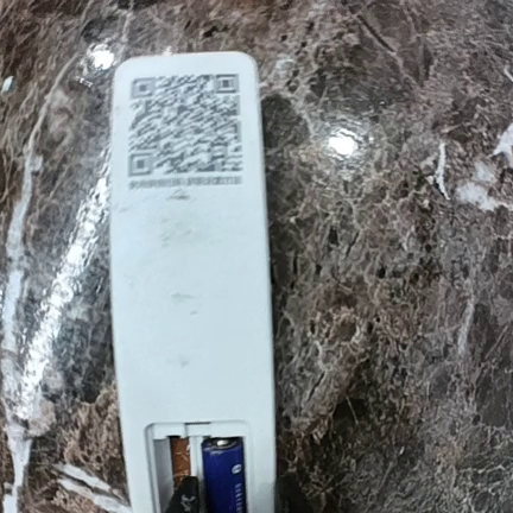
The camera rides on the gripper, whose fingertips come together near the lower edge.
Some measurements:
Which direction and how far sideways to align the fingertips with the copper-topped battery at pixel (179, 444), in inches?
0.5 left

